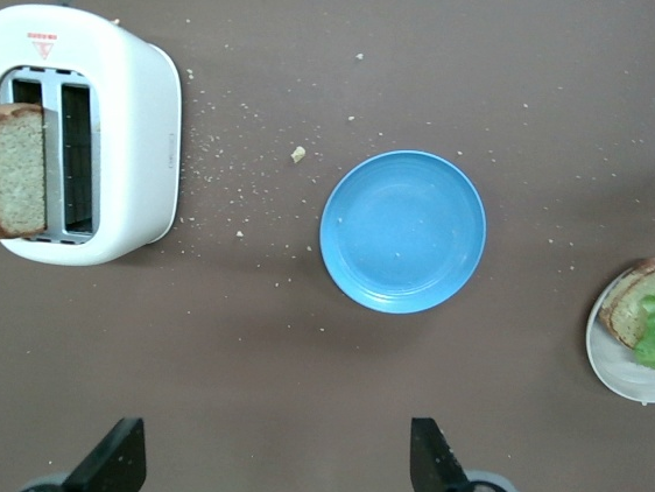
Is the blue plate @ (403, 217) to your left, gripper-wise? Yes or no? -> no
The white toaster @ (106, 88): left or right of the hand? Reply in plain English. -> To center on the white toaster, the arm must translate left.
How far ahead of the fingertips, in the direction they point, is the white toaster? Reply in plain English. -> The forward distance from the fingertips along the approach axis to the white toaster is 230 mm.
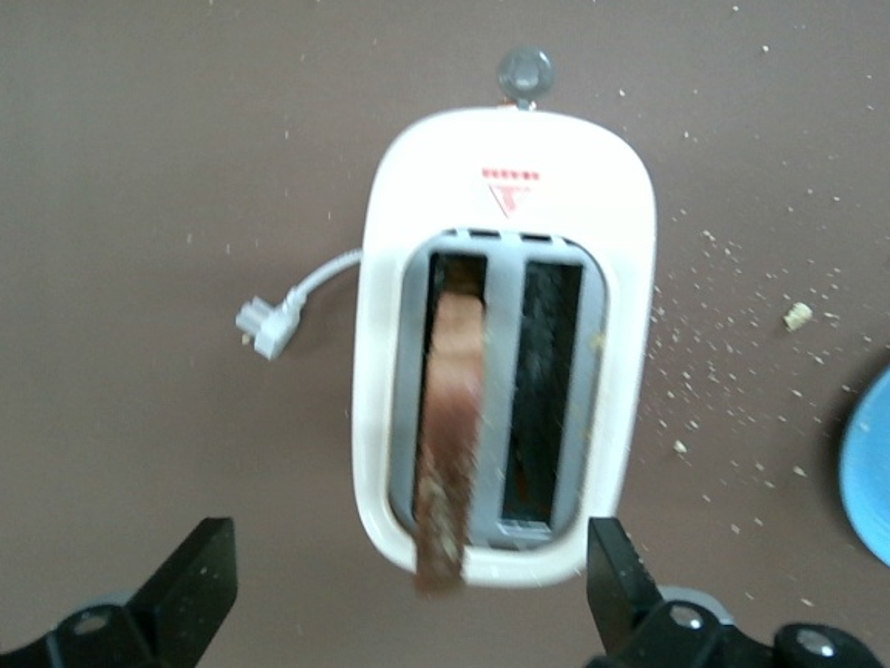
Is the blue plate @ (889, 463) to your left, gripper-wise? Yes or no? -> no
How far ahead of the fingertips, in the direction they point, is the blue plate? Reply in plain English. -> The forward distance from the fingertips along the approach axis to the blue plate is 251 mm.
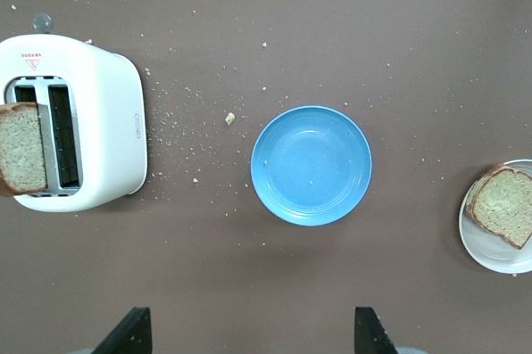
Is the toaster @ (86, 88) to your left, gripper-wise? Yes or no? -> yes
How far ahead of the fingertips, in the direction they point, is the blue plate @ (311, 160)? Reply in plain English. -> The forward distance from the fingertips along the approach axis to the blue plate is 425 mm.
